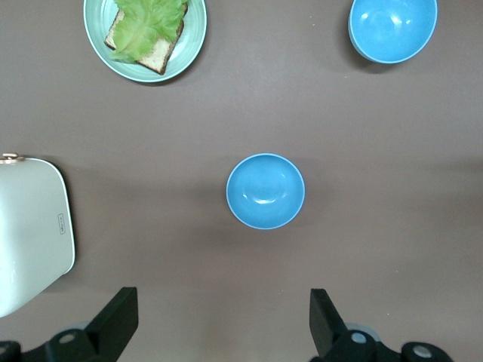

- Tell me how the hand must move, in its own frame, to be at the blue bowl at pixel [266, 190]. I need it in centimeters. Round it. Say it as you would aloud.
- five centimetres to the right, two centimetres up and thirty-nine centimetres forward
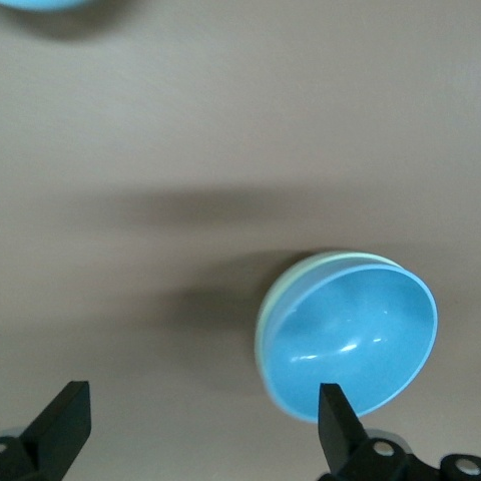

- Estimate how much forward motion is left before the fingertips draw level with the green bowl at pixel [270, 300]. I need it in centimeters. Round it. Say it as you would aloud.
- thirteen centimetres
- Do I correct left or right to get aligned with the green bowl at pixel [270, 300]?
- right
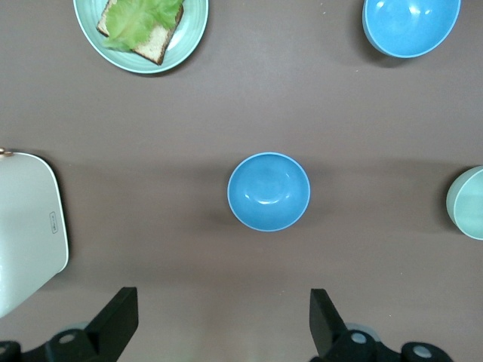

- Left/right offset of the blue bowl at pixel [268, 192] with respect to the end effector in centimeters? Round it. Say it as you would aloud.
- five centimetres to the right
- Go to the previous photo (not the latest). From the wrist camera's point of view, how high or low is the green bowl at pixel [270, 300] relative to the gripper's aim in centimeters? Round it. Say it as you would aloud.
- one centimetre up
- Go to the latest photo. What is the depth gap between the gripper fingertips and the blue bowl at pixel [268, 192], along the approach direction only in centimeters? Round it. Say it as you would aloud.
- thirty-six centimetres
